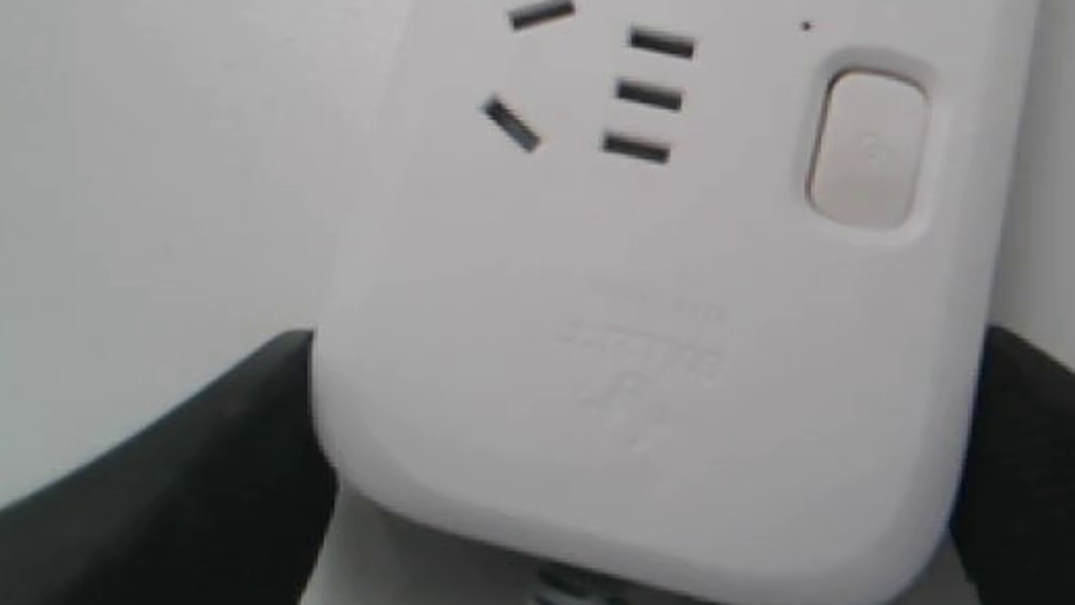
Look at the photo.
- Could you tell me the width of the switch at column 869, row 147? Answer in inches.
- Probably around 0.5 in.
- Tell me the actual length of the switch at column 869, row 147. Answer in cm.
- around 1.8 cm
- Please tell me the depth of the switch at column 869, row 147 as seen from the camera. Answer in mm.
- The depth is 112 mm.
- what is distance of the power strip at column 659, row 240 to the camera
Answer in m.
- 0.108 m, roughly.
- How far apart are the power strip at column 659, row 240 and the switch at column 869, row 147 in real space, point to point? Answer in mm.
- ~26 mm
